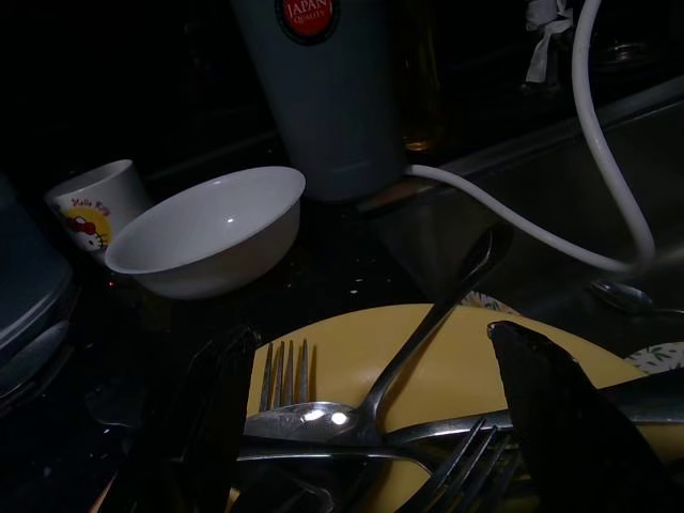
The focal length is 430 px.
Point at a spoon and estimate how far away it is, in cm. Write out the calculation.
Position in the image: (633, 301)
Edge pixels: (631, 315), (640, 289)
Apparent size = √((640 − 631)² + (315 − 289)²) = 28 px
Actual size ≈ 3.0 cm
Depth = focal length × actual size / apparent size = 430 × 3.0 / 28 = 46.1 cm
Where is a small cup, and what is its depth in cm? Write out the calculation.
Position in the image: (100, 200)
Edge pixels: (68, 232), (139, 182)
Apparent size = √((139 − 68)² + (232 − 182)²) = 87 px
Actual size ≈ 7.5 cm
Depth = focal length × actual size / apparent size = 430 × 7.5 / 87 = 37.1 cm
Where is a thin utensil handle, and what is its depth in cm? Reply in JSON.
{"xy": [490, 248], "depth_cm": 22.1}
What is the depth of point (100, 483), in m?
0.193
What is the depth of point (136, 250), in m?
0.310
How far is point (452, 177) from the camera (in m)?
0.402
